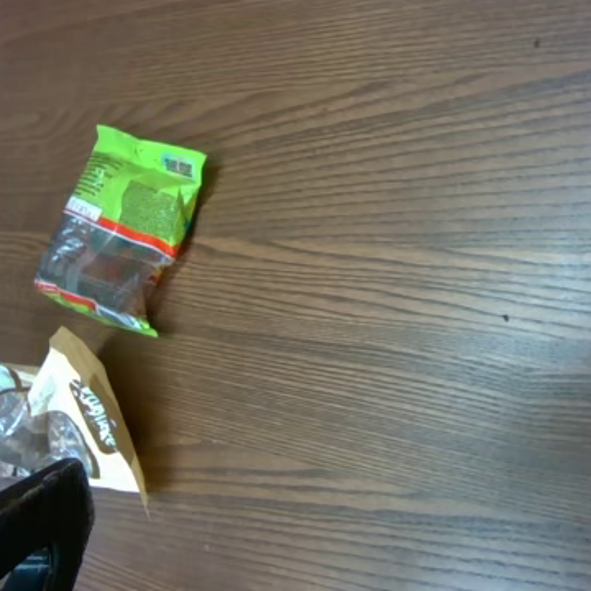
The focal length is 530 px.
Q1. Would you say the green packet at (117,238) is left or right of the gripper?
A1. left

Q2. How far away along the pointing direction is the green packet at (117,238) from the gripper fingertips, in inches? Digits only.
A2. 13.6

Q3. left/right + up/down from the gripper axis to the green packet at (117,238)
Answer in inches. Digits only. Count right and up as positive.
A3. -7.5, -2.8

